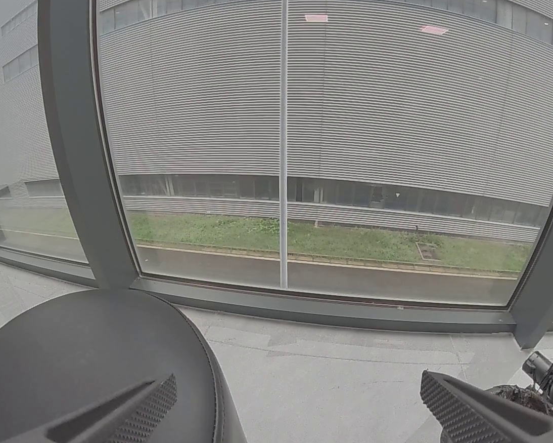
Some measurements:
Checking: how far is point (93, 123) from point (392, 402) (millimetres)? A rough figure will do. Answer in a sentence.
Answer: Taking depth into account, point (93, 123) and point (392, 402) are 1119 millimeters apart.
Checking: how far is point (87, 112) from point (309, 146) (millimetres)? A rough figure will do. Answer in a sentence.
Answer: Taking depth into account, point (87, 112) and point (309, 146) are 642 millimeters apart.
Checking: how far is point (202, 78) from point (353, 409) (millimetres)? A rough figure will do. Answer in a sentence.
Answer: Taking depth into account, point (202, 78) and point (353, 409) are 900 millimeters apart.
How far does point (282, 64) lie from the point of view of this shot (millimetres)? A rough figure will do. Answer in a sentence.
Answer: From the viewpoint of this photo, point (282, 64) is 582 millimeters away.
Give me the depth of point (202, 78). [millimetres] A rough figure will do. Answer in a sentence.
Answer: The distance between the lens and point (202, 78) is 626 millimeters.
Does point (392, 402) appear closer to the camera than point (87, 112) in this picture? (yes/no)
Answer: yes
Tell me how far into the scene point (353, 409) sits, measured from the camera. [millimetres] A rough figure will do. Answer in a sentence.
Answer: Point (353, 409) lies at roughly 512 millimeters from the camera.
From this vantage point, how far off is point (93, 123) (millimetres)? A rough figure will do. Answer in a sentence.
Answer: The camera depth at point (93, 123) is 674 millimeters.
